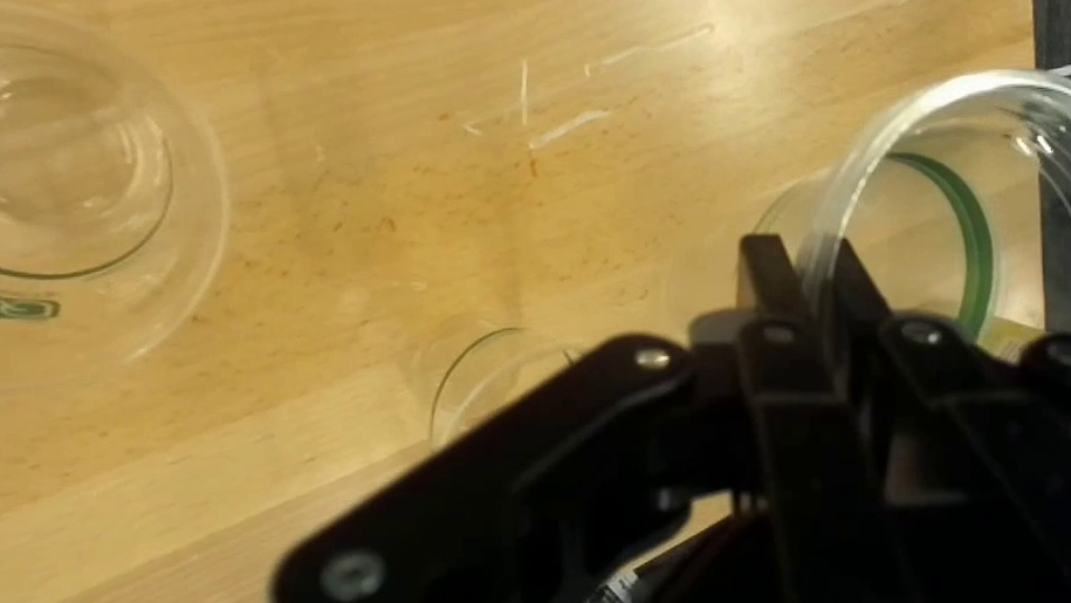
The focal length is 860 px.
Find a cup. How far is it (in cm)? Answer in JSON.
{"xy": [67, 209], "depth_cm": 30.3}
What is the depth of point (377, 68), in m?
0.343
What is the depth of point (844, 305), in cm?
14.1
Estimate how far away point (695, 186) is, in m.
0.430
